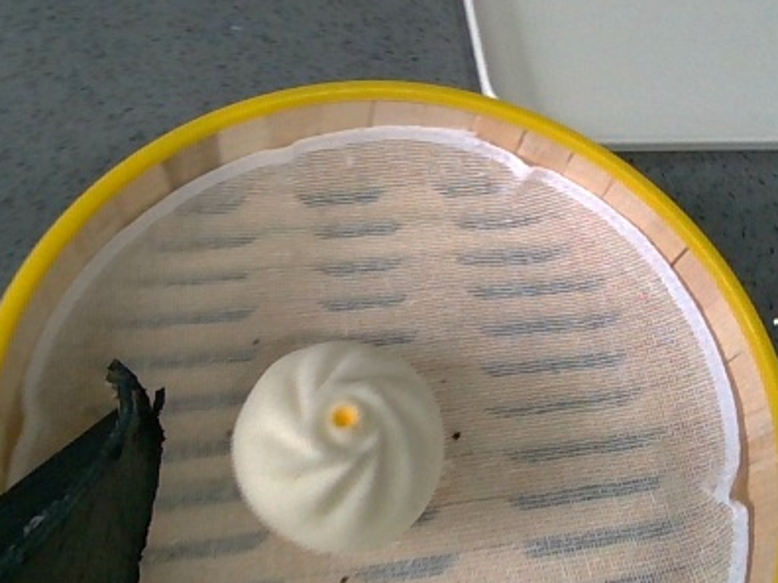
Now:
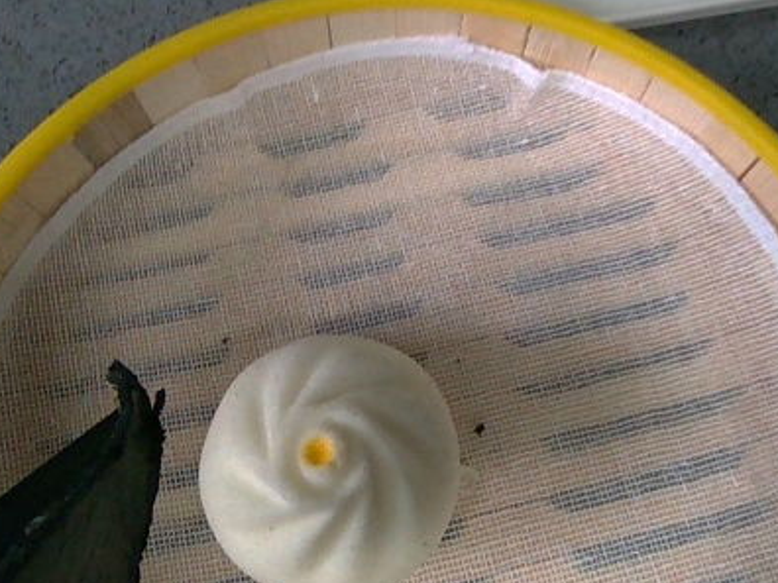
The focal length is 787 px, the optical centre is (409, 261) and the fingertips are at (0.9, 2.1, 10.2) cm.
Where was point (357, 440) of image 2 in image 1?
[374, 413]
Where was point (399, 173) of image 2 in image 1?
[408, 231]
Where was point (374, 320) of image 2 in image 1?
[379, 341]
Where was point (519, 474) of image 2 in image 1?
[485, 474]
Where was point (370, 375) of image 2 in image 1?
[385, 370]
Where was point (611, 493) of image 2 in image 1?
[557, 498]
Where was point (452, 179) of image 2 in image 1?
[450, 241]
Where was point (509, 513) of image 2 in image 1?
[475, 505]
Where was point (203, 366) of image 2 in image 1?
[235, 360]
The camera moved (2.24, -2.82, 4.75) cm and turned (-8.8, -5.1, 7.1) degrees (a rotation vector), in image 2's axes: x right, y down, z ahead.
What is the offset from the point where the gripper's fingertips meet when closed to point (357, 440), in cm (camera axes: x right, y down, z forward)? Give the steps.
In image 1: (374, 413)
Lens distortion: small
With the camera's turn undone = (374, 413) rotated by (8.8, 5.1, -7.1) degrees = (455, 289)
Parallax in y = 289 - 440 = -151 px
Pixels from centre = 289 - 261 = 28 px
Depth = (focal length * move down - pixels from centre * move ahead) / parallax = (787 * (-2.82) - 28 * 4.75) / (-151) = (-2219.34 - 133) / (-151) = -2352.34 / (-151) = 15.6 cm
Right of the camera = (x - centre x) * depth / focal length = (357 - 409) * 15.6 / 787 = -1.0 cm
Down from the camera = (y - centre y) * depth / focal length = (440 - 261) * 15.6 / 787 = 3.5 cm
From the fingertips = (right, down, depth) - fingertips = (-1.0, 3.5, 15.6) - (0.9, 2.1, 10.2) = (-1.9, 1.4, 5.4) cm
Between the fingers? no
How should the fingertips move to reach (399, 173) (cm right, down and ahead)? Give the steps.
In image 1: (408, 231)
Lens distortion: small
With the camera's turn undone = (408, 231) rotated by (8.8, 5.1, -7.1) degrees = (467, 104)
Parallax in y = 104 - 173 = -69 px
Pixels from centre = 104 - 261 = -157 px
Depth = (focal length * move down - pixels from centre * move ahead) / parallax = (787 * (-2.82) - (-157) * 4.75) / (-69) = (-2219.34 - (-745.75)) / (-69) = -1473.59 / (-69) = 21.4 cm
Right of the camera = (x - centre x) * depth / focal length = (399 - 409) * 21.4 / 787 = -0.3 cm
Down from the camera = (y - centre y) * depth / focal length = (173 - 261) * 21.4 / 787 = -2.4 cm
From the fingertips = (right, down, depth) - fingertips = (-0.3, -2.4, 21.4) - (0.9, 2.1, 10.2) = (-1.2, -4.5, 11.2) cm
Between the fingers? no
